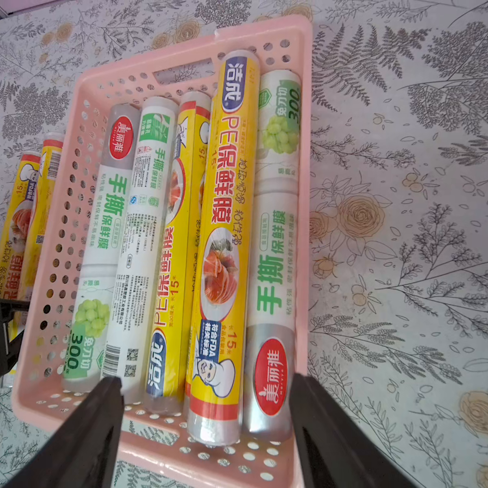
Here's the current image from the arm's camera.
- Estimate the PE-marked yellow roll seen at (218, 321)'s real width, not how big it looks in the image. Use a full sentence.
- The breadth of the PE-marked yellow roll seen at (218, 321) is about 1.6 inches.
- How big is the PE-marked yellow roll seen at (218, 321) along its longest side? Use a full sentence.
- In the real world, the longest dimension of the PE-marked yellow roll seen at (218, 321) is about 12.0 inches.
- what's the real distance the basket seen at (255, 463) to the PE-marked yellow roll seen at (218, 321)
Use a full sentence.
- The Euclidean distance from the basket seen at (255, 463) to the PE-marked yellow roll seen at (218, 321) measures 3.6 inches.
